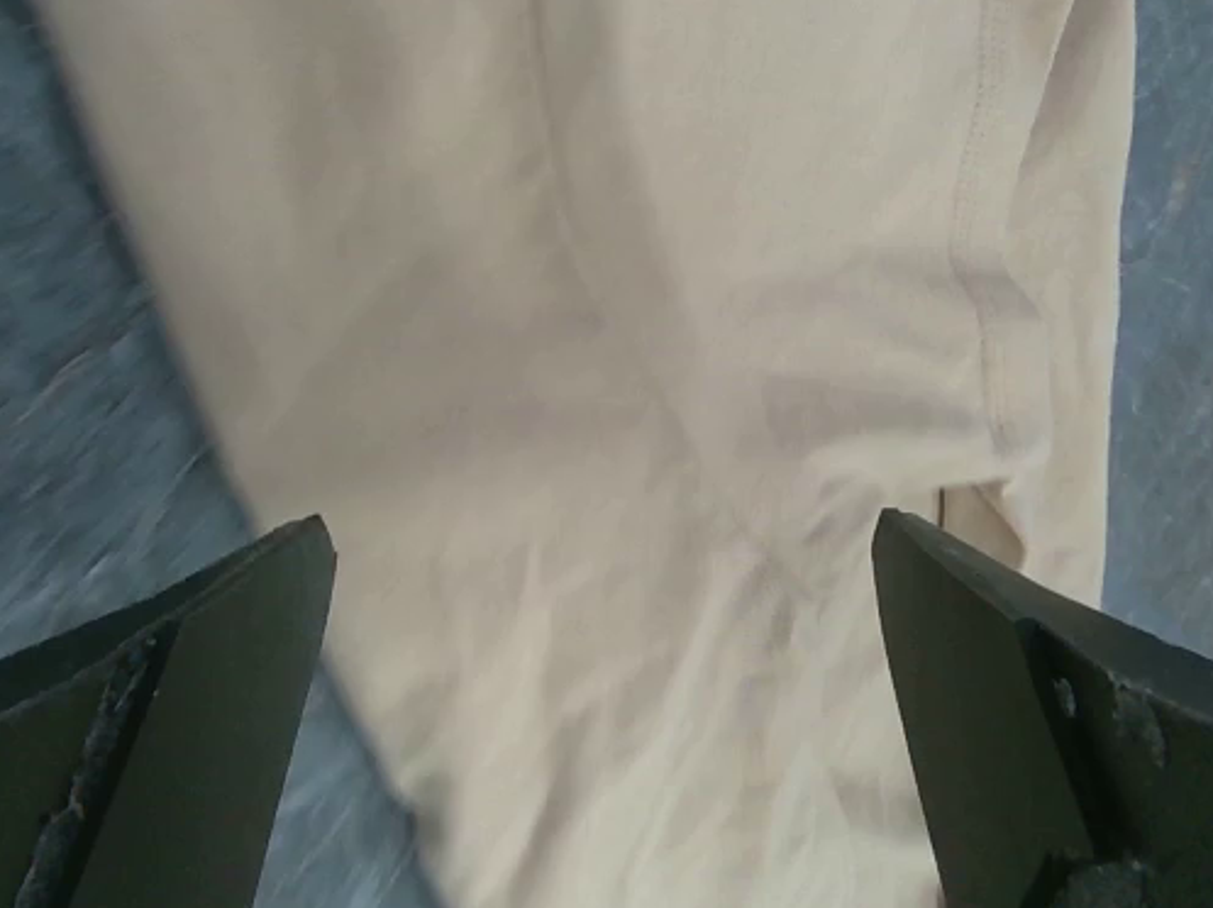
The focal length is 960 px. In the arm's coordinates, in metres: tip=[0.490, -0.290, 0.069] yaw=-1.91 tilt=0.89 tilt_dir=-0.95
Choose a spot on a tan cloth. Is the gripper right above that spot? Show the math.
Tan cloth: at (621, 201)
Where the gripper would land: (470, 481)
Gap right in the image ≈ 0.035 m
Gap up in the image ≈ 0.053 m
Image right, in the arm's axes = (cos(yaw), sin(yaw)) = (cos(-1.91), sin(-1.91)) = (-0.333, -0.943)
Image up, in the arm's axes = (-sin(yaw), cos(yaw)) = (0.943, -0.333)
Move = gap right × image right + gap up × image up = 0.035 × (-0.333, -0.943) + 0.053 × (0.943, -0.333) = (0.038, -0.051) m
Target = tip + move = (0.490, -0.290) + (0.038, -0.051) = (0.528, -0.341) m
Length of the move = √(0.038² + (-0.051)²) = 0.064 m
Lined up (within 0.02 m)? 0.064 ≥ 0.02, so no
